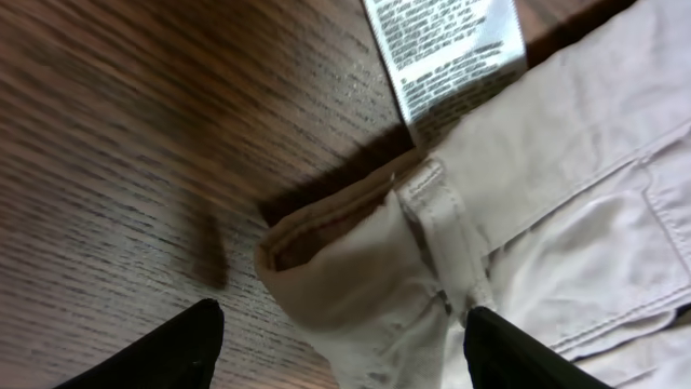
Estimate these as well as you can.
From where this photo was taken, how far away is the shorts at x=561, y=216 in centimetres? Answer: From the viewpoint of this photo, the shorts at x=561, y=216 is 10.5 cm away.
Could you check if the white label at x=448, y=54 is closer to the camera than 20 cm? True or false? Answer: True.
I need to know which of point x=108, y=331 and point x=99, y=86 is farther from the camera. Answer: Of the two, point x=108, y=331 and point x=99, y=86, the farther is point x=108, y=331.
